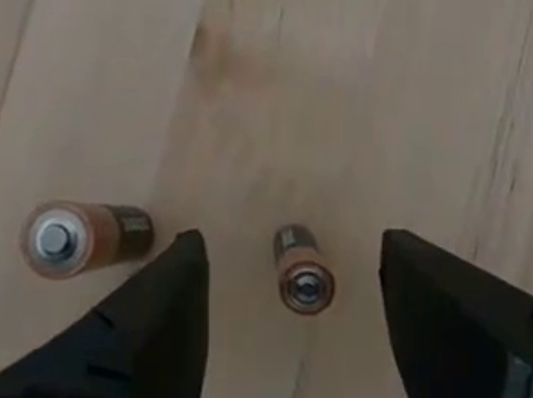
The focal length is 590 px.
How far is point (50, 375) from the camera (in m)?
0.059
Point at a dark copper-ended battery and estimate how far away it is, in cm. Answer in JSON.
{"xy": [79, 235], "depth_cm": 10.2}
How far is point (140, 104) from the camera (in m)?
0.154
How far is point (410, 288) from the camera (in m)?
0.089
